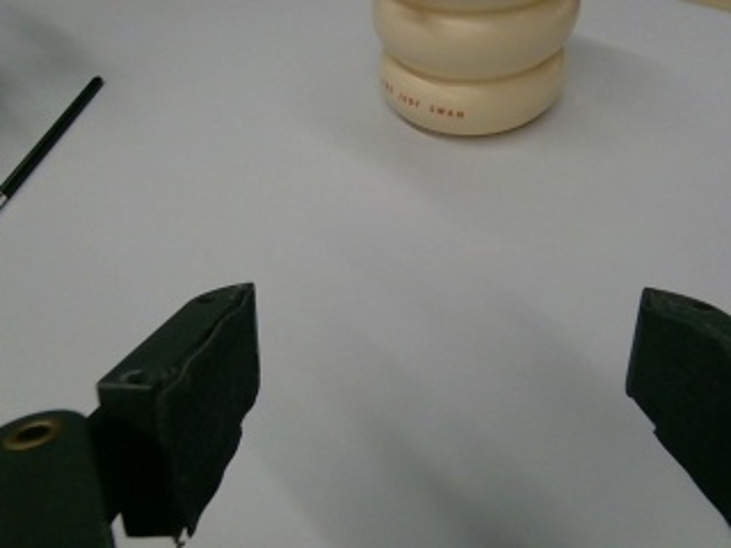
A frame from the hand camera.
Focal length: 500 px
From the camera, how far is point (241, 524)?
16 cm
Which is further into the scene, point (563, 174) or point (149, 368)?
point (563, 174)
How much farther away does point (62, 172) sit than point (149, 234)?
4 cm
